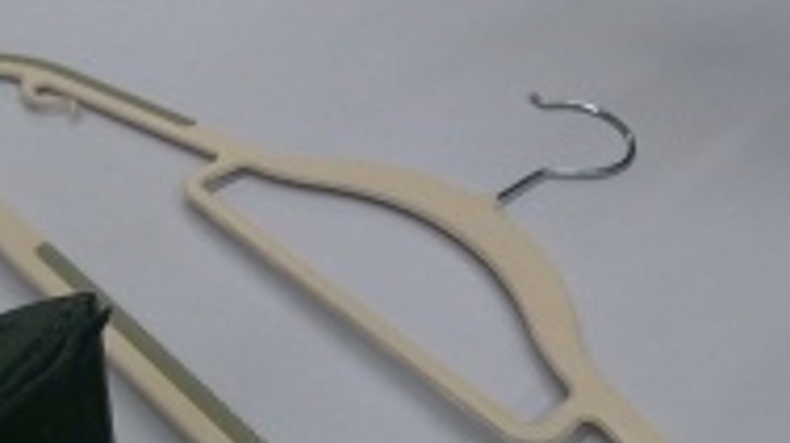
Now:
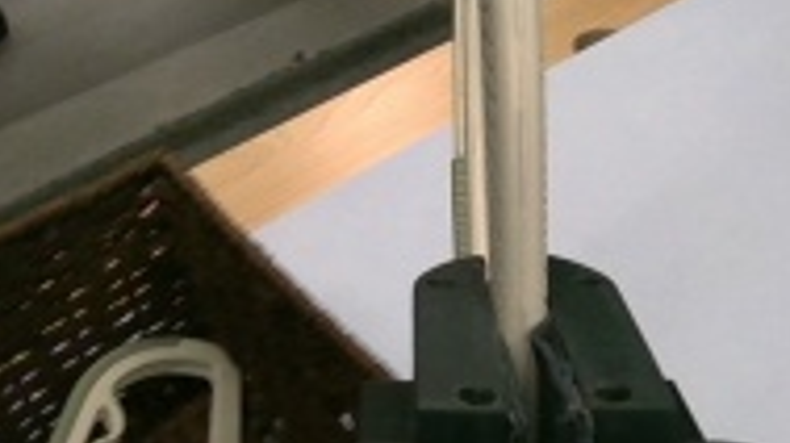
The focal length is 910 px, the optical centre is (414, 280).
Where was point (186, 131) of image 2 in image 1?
out of view
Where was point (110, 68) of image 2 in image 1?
out of view
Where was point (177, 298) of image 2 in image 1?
out of view
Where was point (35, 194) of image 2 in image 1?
out of view
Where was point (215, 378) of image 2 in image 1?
out of view
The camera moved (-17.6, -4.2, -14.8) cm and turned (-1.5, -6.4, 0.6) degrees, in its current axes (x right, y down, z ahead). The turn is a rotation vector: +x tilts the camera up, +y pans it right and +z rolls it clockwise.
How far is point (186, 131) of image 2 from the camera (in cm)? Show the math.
Match in image 1: out of view, so can't triangulate
Depth by eye ≈ 159.1 cm
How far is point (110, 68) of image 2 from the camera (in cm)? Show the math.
Match in image 1: out of view, so can't triangulate
Depth by eye ≈ 173.9 cm
